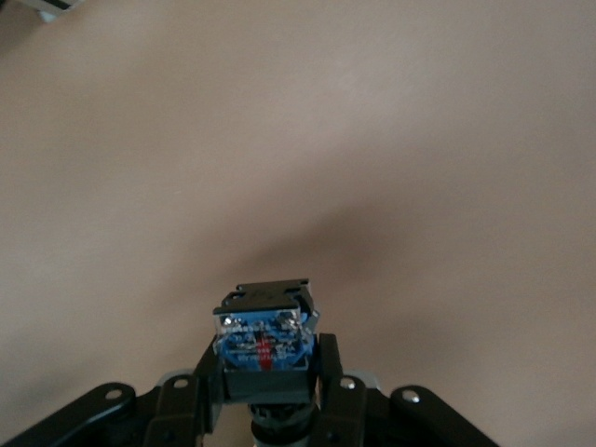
What is the true 3D distance from the point at x=123, y=32 to the point at x=152, y=171?
=> Around 15.9 centimeters
Less than 27 centimeters between the lens and the point at x=152, y=171?
=> Nope
Any idea how far the point at x=45, y=41 is from the point at x=199, y=417?
=> Around 48.9 centimeters
quick q: the point at x=527, y=354 under 23 centimeters from the cam?
=> Nope
